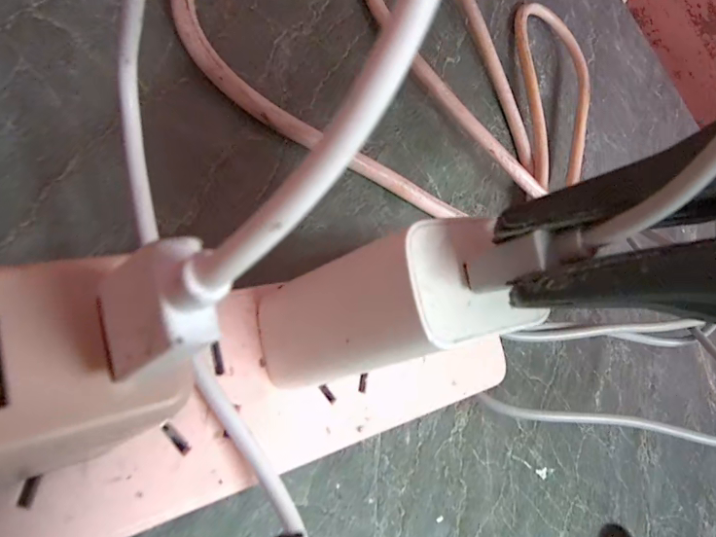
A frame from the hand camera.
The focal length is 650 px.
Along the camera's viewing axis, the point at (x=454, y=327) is 138mm out.
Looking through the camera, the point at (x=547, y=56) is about 384mm away.
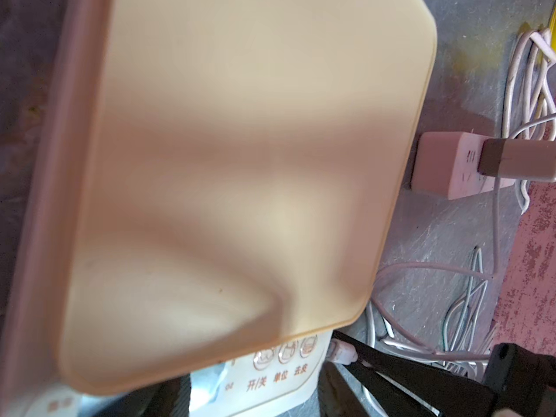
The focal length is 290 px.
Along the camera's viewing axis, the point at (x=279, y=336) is 104mm out.
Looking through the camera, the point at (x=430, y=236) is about 293mm away.
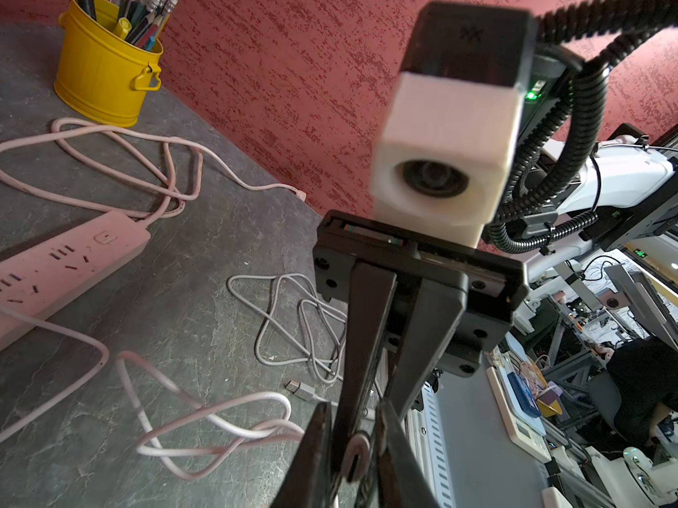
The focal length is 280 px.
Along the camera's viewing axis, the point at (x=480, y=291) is 132mm out.
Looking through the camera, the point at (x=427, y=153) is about 65mm away.
